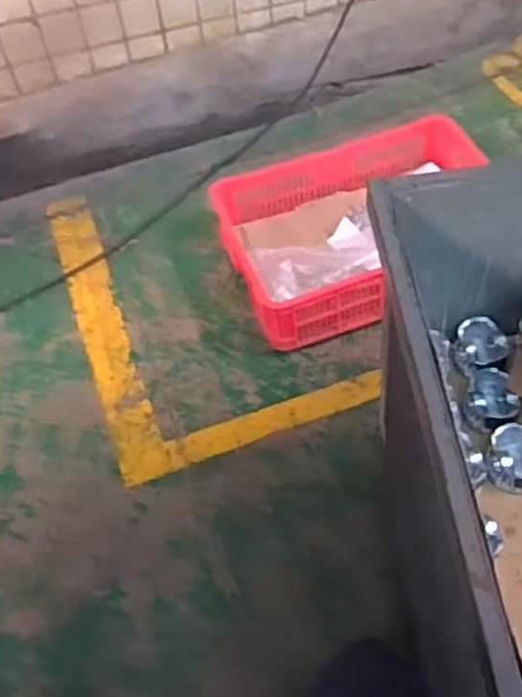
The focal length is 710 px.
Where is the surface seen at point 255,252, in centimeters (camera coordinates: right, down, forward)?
(-0.9, -21.3, 166.2)

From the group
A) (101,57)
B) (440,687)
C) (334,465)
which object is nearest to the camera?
(440,687)

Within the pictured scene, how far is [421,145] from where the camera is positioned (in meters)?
1.714

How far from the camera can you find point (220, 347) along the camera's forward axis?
158.1cm

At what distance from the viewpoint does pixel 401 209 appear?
0.844m

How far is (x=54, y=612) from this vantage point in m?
1.211

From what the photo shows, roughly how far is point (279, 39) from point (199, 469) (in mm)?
1321

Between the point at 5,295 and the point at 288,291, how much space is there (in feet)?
2.196

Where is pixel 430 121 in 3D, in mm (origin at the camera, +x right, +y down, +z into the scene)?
(406, -532, 1734)

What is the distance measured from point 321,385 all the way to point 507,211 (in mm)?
706

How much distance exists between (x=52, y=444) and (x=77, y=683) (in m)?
0.487

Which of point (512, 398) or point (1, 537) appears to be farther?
point (1, 537)

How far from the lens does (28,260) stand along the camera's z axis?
5.827ft

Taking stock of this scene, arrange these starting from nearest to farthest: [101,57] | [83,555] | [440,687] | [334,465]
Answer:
[440,687] < [83,555] < [334,465] < [101,57]

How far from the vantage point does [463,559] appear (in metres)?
0.567

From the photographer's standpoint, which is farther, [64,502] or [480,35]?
[480,35]

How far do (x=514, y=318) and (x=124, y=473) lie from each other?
78.7cm

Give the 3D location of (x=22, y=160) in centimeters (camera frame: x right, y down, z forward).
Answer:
(-61.5, -47.9, 196.2)

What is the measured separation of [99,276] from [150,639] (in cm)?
88.1

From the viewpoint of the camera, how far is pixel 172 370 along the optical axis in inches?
60.88

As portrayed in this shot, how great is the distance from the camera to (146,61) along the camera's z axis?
208.7 centimetres

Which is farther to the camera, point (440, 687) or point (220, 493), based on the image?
point (220, 493)

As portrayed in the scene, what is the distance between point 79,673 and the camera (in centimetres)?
115.3
